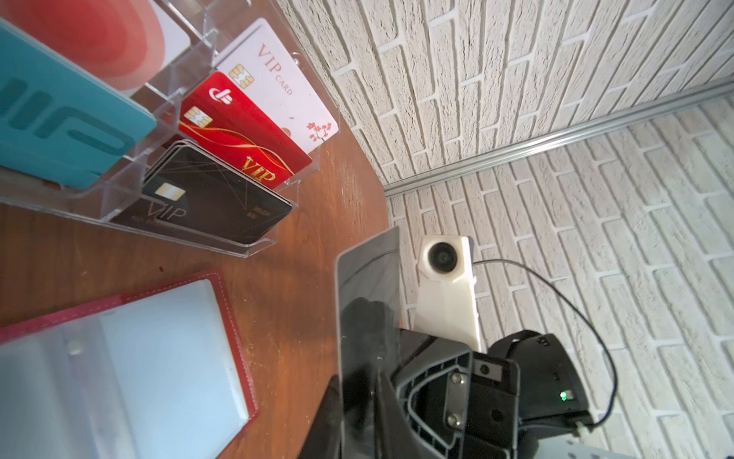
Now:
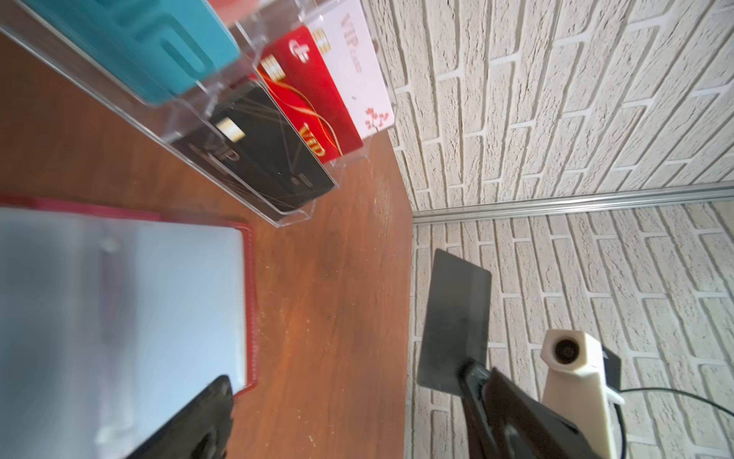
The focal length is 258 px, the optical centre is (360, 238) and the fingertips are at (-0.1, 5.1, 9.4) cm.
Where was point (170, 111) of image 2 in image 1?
[101, 193]
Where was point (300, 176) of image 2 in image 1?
[255, 209]
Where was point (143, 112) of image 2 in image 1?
[72, 202]
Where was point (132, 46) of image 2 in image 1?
[37, 143]
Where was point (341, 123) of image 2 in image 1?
[283, 147]
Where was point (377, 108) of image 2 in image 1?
[317, 121]
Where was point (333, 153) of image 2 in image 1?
[284, 174]
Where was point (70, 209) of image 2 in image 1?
[23, 331]
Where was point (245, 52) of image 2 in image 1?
[163, 113]
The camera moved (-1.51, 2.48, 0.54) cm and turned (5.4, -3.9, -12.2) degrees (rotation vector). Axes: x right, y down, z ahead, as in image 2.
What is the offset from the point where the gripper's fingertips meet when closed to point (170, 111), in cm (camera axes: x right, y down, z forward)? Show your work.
Match in image 1: (101, 193)
Lens distortion: small, but non-square pixels can throw off triangulation
Depth by eye ≈ 12.9 cm
Right of the camera ≈ -9.5 cm
Down from the camera ≈ -6.0 cm
Offset = (right, down, depth) - fingertips = (-9.5, -6.0, 12.9) - (-0.1, 5.1, 9.4) = (-9.4, -11.1, 3.5) cm
Between the fingers? no
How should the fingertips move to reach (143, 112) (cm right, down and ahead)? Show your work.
Match in image 1: (72, 202)
Lens distortion: small, but non-square pixels can throw off triangulation
Depth by eye ≈ 12.5 cm
Right of the camera ≈ -10.5 cm
Down from the camera ≈ -5.8 cm
Offset = (right, down, depth) - fingertips = (-10.5, -5.8, 12.5) - (-0.1, 5.1, 9.4) = (-10.4, -10.9, 3.1) cm
Between the fingers? no
